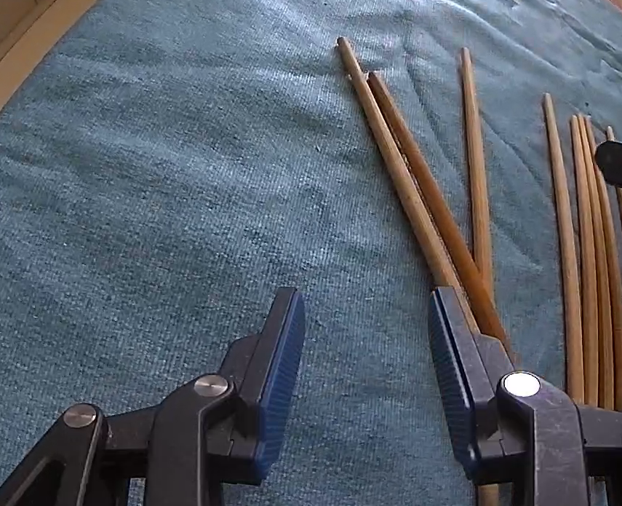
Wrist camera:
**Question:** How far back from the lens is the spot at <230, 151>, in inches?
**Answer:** I'd estimate 6.2 in.

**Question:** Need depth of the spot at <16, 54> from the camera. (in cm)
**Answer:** It's about 88.6 cm away.

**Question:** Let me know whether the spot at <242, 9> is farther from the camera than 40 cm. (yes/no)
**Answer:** No.

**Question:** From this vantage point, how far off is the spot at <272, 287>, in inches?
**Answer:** That's 5.6 in.

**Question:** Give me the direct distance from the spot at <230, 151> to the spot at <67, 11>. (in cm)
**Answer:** My estimate is 122.7 cm.

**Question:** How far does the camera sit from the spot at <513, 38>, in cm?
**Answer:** Around 27.6 cm.

